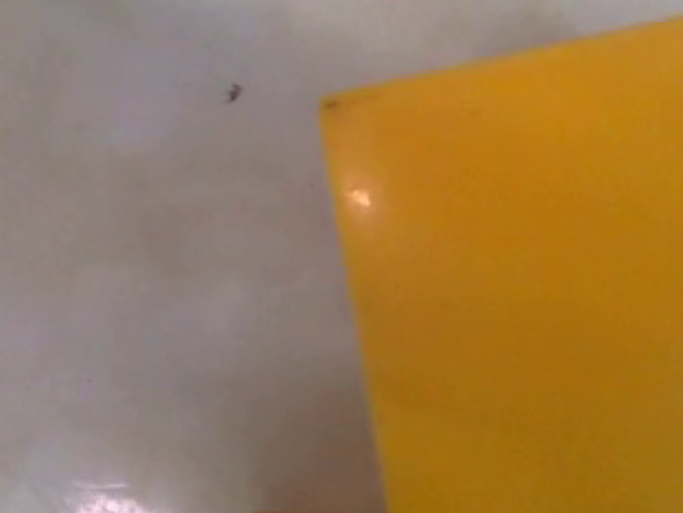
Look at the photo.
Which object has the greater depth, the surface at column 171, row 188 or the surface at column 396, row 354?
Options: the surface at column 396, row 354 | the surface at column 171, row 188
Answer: the surface at column 171, row 188
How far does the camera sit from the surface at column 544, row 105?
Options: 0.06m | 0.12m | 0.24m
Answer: 0.06m
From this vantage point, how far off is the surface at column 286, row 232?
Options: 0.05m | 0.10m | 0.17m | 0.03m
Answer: 0.10m
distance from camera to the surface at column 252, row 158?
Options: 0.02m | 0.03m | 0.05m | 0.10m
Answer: 0.10m
